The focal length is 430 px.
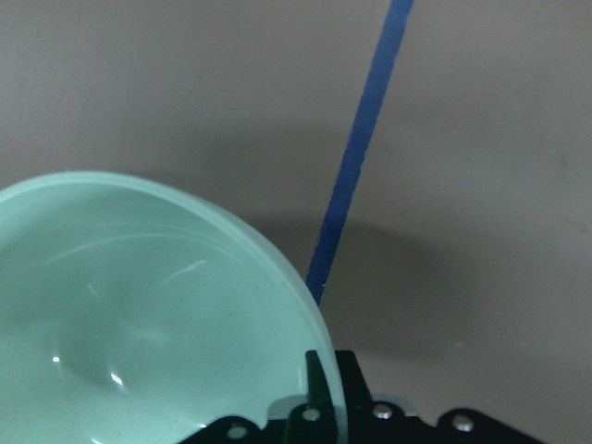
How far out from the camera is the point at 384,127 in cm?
21.0

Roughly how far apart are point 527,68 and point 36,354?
0.256 meters

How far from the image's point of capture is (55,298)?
0.178 meters

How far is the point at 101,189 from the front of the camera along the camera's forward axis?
158mm

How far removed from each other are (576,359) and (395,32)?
18.9 cm

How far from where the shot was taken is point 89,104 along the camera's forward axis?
218mm

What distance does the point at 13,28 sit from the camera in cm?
21.6

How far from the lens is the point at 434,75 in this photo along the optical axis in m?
0.206

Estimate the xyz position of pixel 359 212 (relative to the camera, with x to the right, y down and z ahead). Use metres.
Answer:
(0.030, -0.005, 0.215)

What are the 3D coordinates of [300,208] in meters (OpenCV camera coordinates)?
(0.000, -0.006, 0.217)

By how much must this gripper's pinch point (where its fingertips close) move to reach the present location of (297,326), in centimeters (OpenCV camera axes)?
(-1.3, -1.7, 0.9)

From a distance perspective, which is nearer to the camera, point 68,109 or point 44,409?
point 44,409

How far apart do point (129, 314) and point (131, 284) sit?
14 millimetres

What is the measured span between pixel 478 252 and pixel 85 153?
20.7cm

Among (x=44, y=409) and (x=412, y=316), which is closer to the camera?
(x=44, y=409)

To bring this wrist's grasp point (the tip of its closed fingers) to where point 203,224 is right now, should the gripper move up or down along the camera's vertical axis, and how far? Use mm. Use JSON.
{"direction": "up", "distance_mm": 57}

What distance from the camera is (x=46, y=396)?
0.587 ft

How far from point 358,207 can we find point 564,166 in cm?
10.2

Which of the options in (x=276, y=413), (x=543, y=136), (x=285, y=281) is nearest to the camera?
(x=276, y=413)

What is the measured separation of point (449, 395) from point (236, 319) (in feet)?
0.411

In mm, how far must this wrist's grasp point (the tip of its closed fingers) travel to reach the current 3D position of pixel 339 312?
64

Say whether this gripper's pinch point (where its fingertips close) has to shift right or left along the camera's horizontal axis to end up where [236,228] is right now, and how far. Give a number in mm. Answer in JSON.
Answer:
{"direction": "left", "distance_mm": 39}

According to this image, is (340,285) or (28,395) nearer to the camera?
(28,395)

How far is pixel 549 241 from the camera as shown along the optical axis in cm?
21.2

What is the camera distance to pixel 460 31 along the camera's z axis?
0.669 feet

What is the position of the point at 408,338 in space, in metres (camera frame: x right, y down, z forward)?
(0.056, 0.061, 0.222)

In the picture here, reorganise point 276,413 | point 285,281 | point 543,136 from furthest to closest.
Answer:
1. point 543,136
2. point 285,281
3. point 276,413
